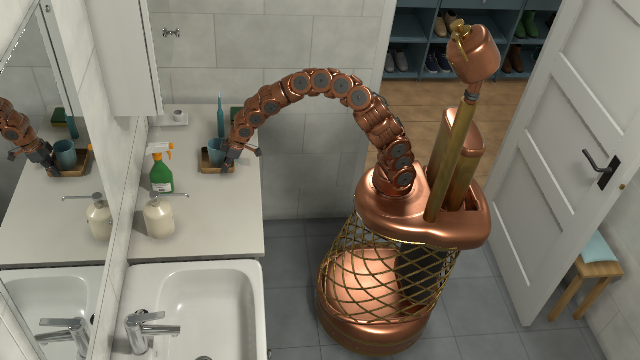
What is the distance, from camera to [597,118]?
205.9 cm

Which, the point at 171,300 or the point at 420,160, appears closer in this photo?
the point at 171,300

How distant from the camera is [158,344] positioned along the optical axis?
1.591m

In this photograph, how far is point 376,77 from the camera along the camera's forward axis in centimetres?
241.3

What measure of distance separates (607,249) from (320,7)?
5.529 feet

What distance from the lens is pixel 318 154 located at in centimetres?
270.3

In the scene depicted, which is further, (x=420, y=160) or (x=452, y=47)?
(x=420, y=160)

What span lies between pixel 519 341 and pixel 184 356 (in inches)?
66.75

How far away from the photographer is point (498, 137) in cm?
373.4

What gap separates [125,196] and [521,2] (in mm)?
3169

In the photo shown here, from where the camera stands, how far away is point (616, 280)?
2480 millimetres

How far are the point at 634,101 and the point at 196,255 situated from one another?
5.302ft

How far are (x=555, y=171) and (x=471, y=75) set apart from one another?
117.2cm

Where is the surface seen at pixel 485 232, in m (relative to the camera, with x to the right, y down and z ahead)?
(0.601, 0.191, 1.926)

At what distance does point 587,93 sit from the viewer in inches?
83.49

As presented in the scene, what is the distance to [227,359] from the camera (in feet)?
5.439

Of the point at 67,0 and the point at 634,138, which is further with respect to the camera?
the point at 634,138

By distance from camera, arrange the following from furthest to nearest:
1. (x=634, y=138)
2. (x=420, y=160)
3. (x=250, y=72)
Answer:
(x=420, y=160)
(x=250, y=72)
(x=634, y=138)

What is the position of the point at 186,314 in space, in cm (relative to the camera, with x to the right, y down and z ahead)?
(-44.1, 44.4, 175.2)

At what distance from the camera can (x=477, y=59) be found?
139.0 cm

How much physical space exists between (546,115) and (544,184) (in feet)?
1.044

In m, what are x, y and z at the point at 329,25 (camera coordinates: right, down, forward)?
(0.039, -0.641, 2.201)

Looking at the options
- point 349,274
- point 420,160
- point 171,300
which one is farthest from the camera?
point 420,160
